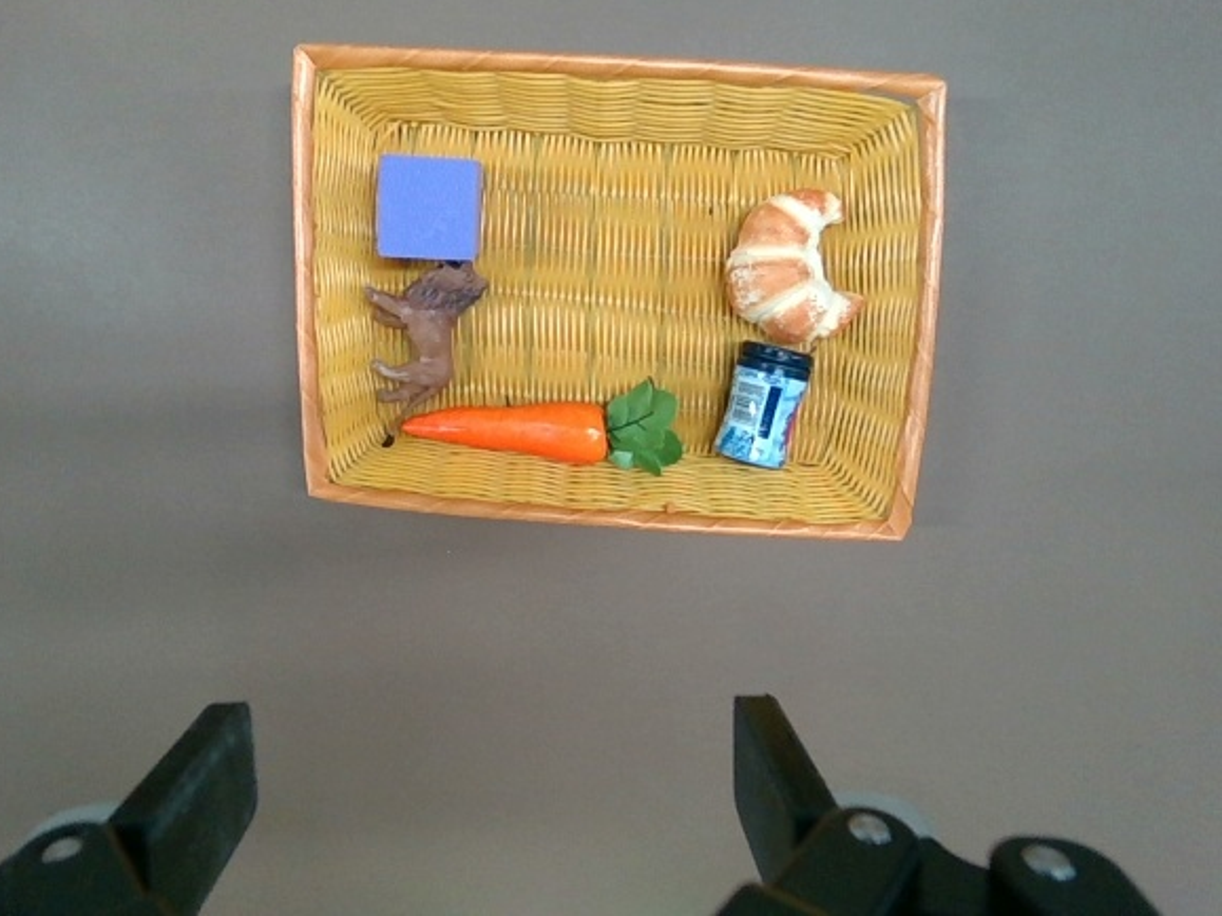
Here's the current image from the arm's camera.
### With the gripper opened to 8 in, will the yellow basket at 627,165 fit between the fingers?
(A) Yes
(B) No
B

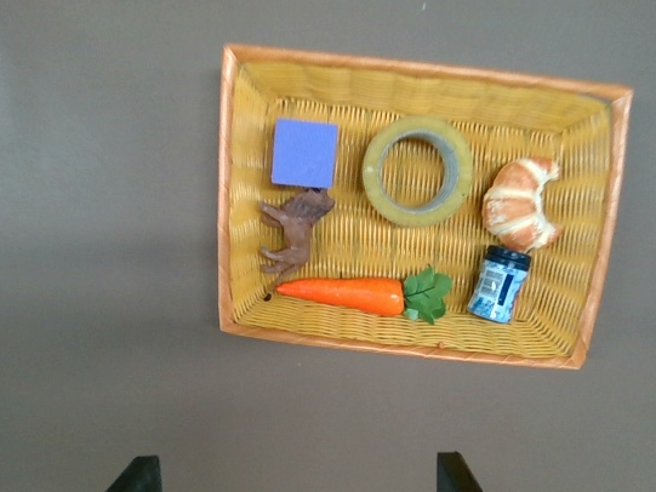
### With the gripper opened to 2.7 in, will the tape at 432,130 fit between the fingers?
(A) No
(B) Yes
A

